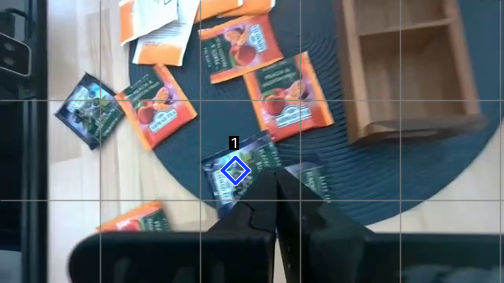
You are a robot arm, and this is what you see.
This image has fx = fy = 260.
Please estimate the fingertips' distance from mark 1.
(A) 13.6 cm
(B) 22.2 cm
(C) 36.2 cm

(A) 13.6 cm

